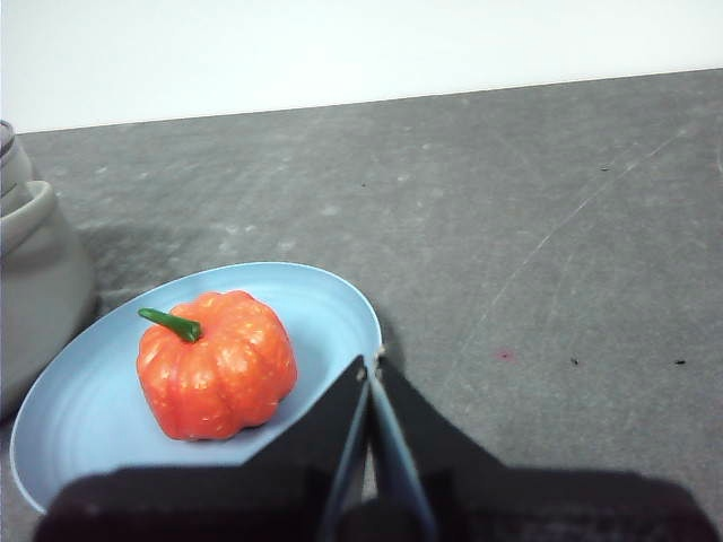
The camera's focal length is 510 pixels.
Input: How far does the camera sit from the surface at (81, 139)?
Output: 810mm.
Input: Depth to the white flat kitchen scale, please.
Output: Not in the image.
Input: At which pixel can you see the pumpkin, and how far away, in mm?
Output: (216, 364), 244mm
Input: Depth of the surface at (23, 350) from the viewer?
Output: 288mm.
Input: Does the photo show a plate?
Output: Yes.
